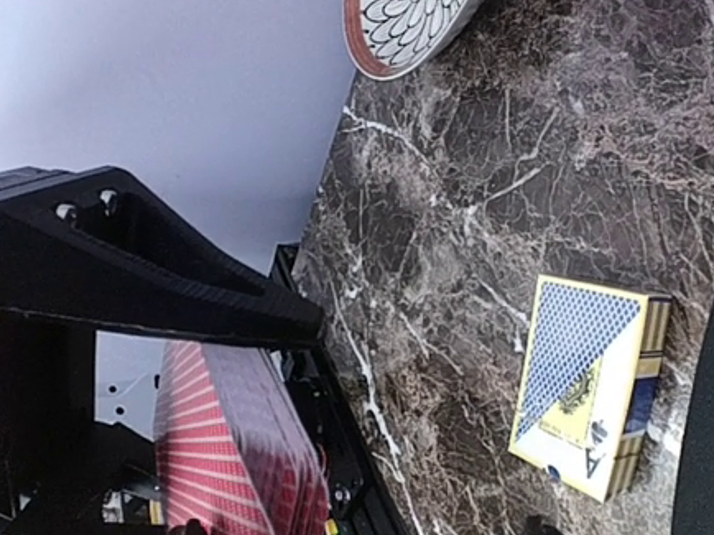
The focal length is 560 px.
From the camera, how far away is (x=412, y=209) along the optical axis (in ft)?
1.316

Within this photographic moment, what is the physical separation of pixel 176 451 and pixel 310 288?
43.0cm

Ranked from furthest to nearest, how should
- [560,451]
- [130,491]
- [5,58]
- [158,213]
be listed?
[5,58] → [560,451] → [130,491] → [158,213]

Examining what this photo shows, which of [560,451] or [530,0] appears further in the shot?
[530,0]

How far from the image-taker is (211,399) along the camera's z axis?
0.103m

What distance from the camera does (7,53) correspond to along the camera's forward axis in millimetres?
421

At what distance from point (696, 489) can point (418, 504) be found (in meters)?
0.215

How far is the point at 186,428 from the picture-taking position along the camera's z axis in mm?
124

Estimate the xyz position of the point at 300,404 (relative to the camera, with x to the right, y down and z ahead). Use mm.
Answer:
(-50, 120, 485)

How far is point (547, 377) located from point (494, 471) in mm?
85

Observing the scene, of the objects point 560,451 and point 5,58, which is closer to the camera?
point 560,451

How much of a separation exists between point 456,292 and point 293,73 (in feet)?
0.986

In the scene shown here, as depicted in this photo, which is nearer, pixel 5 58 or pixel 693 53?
pixel 693 53

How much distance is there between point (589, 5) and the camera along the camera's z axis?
0.255m

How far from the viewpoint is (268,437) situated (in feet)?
0.298

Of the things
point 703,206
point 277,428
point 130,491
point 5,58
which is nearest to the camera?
point 277,428

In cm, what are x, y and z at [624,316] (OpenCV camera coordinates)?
(10.9, 2.0, 21.2)

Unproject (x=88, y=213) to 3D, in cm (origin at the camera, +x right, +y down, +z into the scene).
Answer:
(-6.3, -1.3, 12.2)

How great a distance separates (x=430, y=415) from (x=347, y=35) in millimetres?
298

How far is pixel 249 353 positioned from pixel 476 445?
0.784ft

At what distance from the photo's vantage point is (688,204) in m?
0.206

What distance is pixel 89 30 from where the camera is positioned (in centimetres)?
44.0

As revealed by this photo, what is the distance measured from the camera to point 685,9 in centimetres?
20.4
